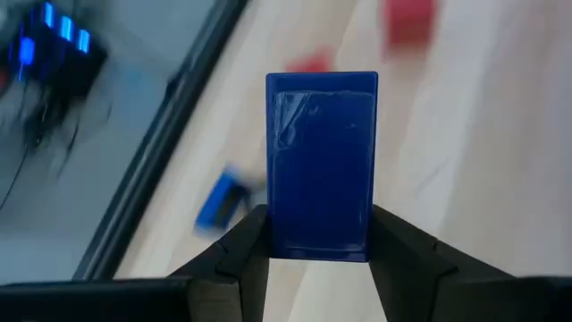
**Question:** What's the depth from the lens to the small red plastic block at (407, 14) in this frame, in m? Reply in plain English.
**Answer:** The camera sees the small red plastic block at (407, 14) at a depth of 0.247 m.

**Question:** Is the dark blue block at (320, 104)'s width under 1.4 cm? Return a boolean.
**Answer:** false

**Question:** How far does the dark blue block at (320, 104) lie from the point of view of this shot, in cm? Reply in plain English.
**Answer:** The dark blue block at (320, 104) has a depth from the camera of 9.0 cm.

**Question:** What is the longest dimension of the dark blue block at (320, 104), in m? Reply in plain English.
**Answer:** The longest visible dimension of the dark blue block at (320, 104) is 0.060 m.

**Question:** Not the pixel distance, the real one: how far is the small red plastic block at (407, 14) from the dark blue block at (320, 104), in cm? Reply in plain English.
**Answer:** A string stretched from the small red plastic block at (407, 14) to the dark blue block at (320, 104) would measure 21.3 cm.

